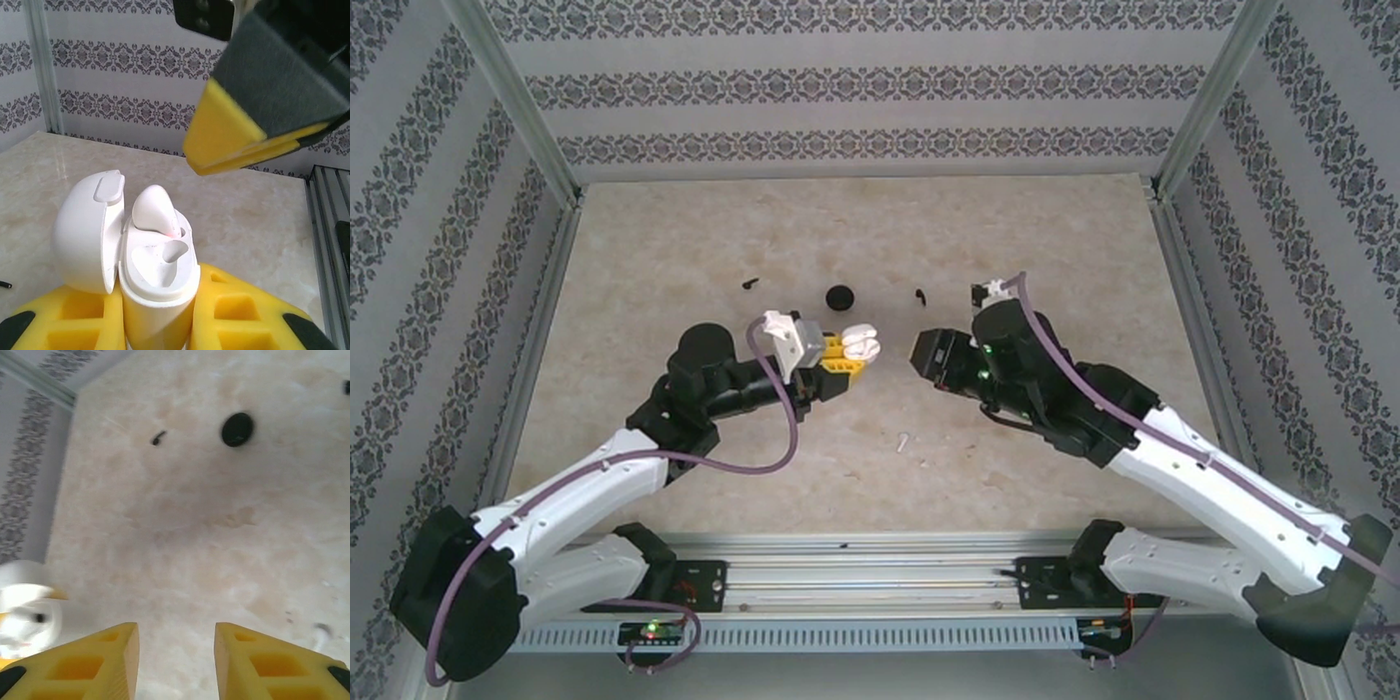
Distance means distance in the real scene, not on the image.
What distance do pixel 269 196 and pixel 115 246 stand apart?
1.797ft

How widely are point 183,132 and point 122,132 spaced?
0.594ft

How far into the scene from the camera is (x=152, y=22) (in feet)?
2.124

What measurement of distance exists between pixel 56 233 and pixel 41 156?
0.682m

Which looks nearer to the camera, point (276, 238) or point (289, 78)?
point (289, 78)

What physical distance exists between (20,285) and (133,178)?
0.305m

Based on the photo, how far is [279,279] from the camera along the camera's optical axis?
1.348ft

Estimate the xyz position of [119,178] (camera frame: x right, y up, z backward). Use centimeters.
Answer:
(-1.6, -0.1, -8.1)

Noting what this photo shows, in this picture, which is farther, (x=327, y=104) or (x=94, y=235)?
(x=327, y=104)

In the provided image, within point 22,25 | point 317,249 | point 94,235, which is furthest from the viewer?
point 22,25

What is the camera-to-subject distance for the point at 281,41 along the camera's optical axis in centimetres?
11.8

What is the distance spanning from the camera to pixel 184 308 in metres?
0.068

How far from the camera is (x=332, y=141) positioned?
26.13 inches

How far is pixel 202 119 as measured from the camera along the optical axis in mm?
130

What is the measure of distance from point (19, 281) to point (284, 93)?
0.406m

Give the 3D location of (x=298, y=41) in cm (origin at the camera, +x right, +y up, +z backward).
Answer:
(5.0, 5.4, -11.9)

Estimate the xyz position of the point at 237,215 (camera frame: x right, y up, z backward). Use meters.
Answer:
(0.112, -0.073, -0.526)

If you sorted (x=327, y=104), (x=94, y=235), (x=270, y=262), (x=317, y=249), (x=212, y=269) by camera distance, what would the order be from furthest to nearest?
(x=317, y=249) → (x=270, y=262) → (x=327, y=104) → (x=212, y=269) → (x=94, y=235)

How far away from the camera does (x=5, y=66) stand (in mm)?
665

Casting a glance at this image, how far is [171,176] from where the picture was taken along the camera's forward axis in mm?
627

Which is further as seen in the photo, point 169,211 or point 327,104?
point 327,104

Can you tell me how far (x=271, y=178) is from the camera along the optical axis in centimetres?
64.2

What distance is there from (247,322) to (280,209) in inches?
20.52
